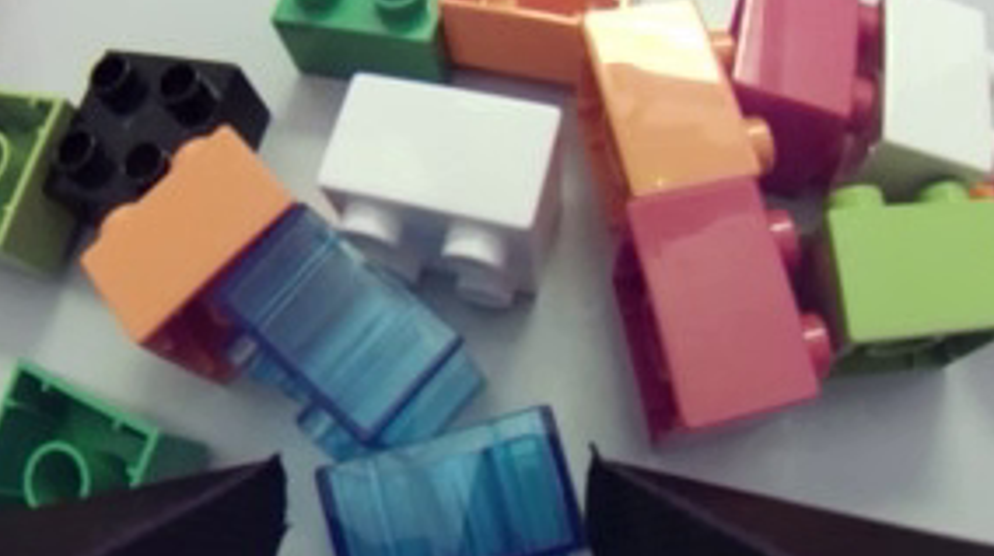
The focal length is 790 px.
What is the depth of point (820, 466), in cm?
11.8
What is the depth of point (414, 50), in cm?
13.6
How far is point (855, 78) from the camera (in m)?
0.108
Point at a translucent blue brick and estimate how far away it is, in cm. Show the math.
Location: (449, 512)
Opposite edges: (333, 553), (574, 493)
Apparent size = √((574 − 333)² + (553 − 493)²) = 248 px
Real size ≈ 3.3 cm
Depth = focal length × real size ÷ apparent size = 790 × 3.3 ÷ 248 = 10.5 cm
